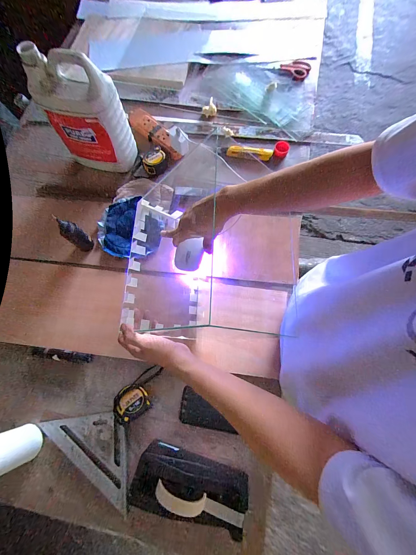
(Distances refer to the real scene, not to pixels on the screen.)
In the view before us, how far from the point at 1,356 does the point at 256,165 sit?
0.791 meters

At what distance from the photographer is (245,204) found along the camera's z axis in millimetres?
431

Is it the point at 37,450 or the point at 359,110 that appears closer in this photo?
the point at 37,450

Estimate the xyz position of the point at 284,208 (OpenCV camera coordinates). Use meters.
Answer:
(0.132, -0.120, 0.425)

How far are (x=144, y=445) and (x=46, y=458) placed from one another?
199mm

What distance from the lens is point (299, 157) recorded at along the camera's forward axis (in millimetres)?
698

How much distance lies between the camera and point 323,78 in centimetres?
194.6

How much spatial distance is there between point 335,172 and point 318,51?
81.2cm

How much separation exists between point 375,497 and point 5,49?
1.197m

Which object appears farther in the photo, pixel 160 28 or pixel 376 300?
pixel 160 28

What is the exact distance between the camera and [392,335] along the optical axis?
0.759 feet

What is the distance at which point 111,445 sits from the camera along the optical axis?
1.649 feet

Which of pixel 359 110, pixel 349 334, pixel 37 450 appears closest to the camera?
pixel 349 334

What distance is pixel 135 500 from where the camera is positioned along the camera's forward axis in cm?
39.5

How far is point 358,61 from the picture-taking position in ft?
6.275

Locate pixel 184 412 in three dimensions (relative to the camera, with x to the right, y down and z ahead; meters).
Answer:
(-0.050, 0.287, 0.520)

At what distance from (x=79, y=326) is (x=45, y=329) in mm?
77

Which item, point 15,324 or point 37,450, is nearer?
point 37,450

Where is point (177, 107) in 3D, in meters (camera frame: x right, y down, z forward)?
(-0.098, -0.540, 0.777)

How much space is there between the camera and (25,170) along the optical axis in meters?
0.735

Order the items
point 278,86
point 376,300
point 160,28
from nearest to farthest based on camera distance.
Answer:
point 376,300
point 278,86
point 160,28

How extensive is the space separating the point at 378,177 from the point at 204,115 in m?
0.620

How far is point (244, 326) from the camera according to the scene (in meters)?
0.562
